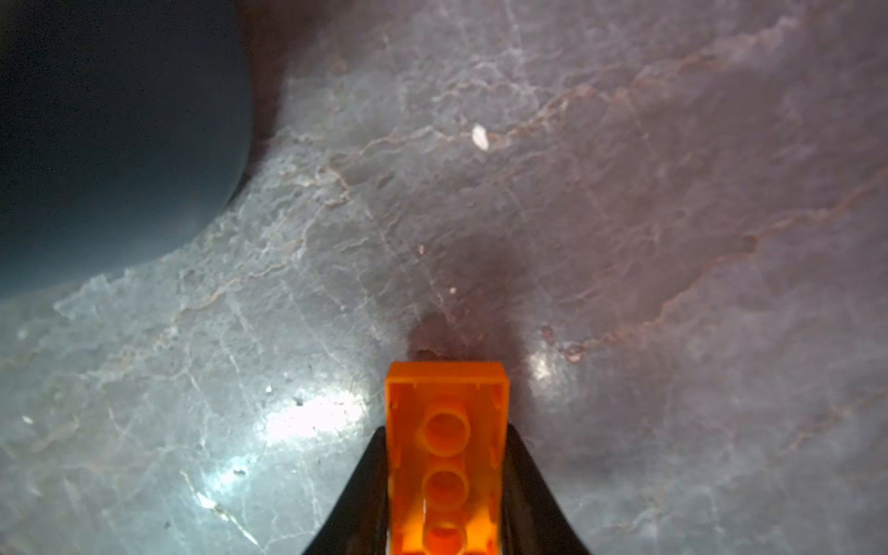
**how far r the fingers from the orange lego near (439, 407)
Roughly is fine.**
26mm

